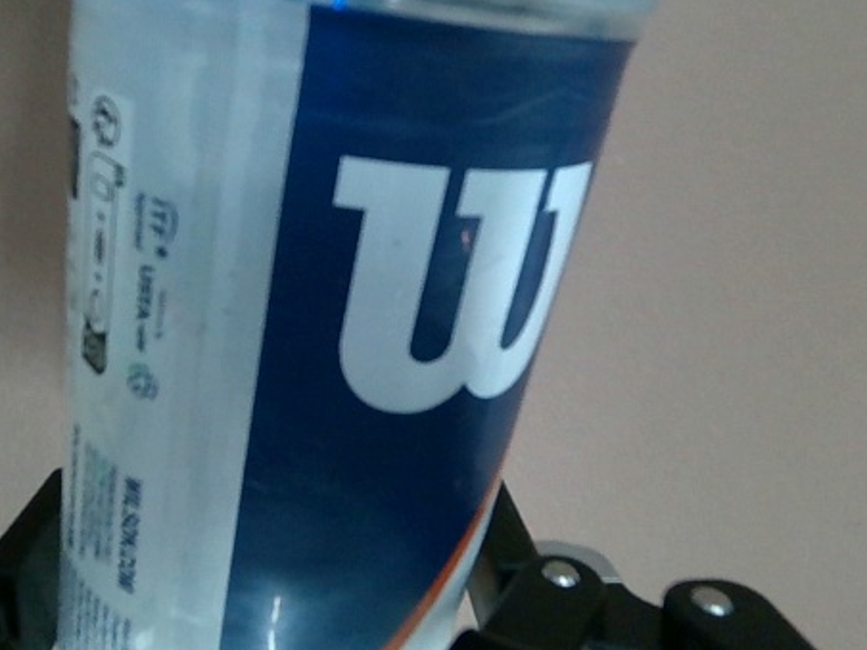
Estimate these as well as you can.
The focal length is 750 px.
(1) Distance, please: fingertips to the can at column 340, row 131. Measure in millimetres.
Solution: 108 mm
